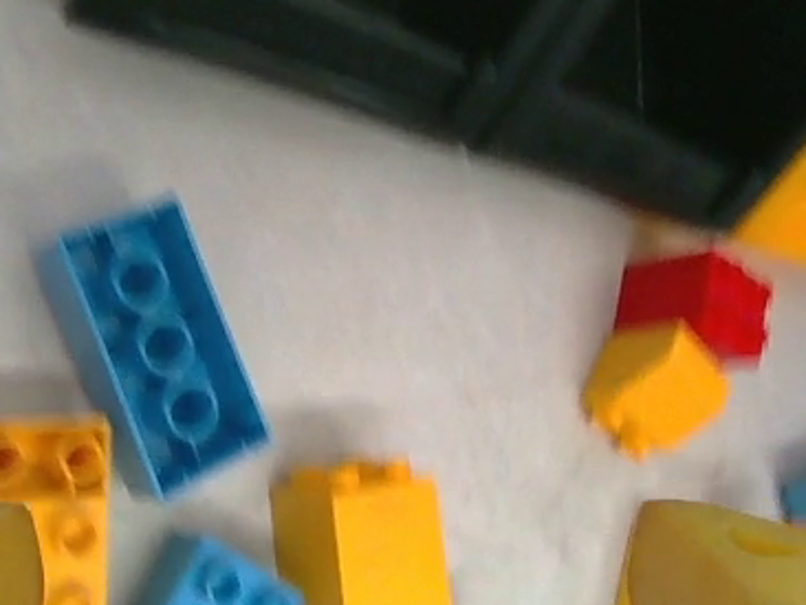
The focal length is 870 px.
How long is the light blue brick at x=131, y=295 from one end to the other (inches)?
2.5 in
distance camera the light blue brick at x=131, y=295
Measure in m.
0.202 m
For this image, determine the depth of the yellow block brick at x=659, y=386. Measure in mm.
284 mm
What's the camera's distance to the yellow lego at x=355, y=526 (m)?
0.206 m
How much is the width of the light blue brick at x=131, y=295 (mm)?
36 mm
